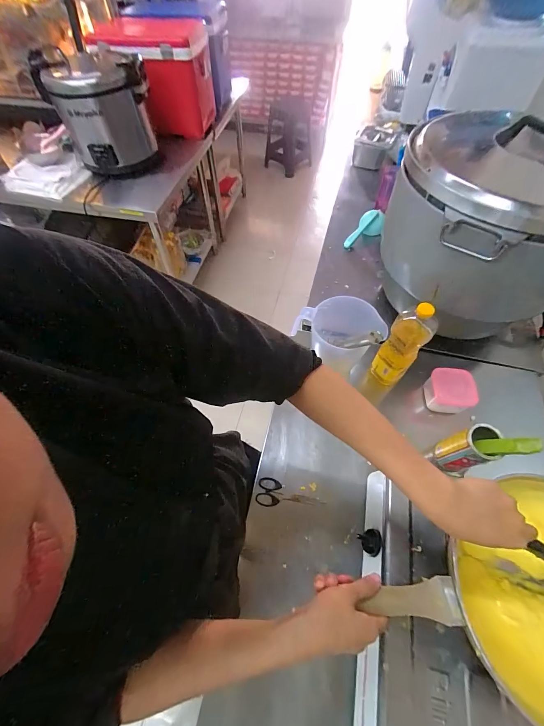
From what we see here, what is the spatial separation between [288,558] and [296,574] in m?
0.031

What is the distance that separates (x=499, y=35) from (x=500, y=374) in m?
1.239

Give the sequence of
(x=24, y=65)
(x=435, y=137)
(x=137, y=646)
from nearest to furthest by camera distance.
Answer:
(x=137, y=646)
(x=435, y=137)
(x=24, y=65)

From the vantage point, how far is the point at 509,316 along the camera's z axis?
709mm

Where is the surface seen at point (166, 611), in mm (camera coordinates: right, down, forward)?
(-118, 279, 344)

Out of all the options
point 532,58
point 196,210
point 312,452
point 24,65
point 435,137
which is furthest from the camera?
point 196,210

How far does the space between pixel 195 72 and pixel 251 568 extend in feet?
6.278

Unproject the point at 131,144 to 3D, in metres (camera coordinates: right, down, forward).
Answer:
(-0.654, -1.013, 1.425)

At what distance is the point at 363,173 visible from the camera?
141.5 centimetres

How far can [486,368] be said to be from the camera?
3.185ft

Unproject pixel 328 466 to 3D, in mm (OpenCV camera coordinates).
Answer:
(130, 240, 708)

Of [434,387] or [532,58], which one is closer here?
[434,387]

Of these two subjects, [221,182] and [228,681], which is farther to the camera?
[221,182]

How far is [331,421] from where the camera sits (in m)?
0.390

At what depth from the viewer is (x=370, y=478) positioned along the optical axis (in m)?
0.654

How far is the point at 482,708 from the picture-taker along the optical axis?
1.365 ft

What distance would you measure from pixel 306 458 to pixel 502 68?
5.596 ft

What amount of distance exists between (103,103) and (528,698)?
1.975 metres

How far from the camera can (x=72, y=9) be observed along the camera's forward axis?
4.040 ft

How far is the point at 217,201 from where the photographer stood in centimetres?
220.2

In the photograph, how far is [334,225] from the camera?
119.6cm

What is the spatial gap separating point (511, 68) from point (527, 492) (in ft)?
5.406

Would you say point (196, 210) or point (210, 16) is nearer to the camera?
point (210, 16)
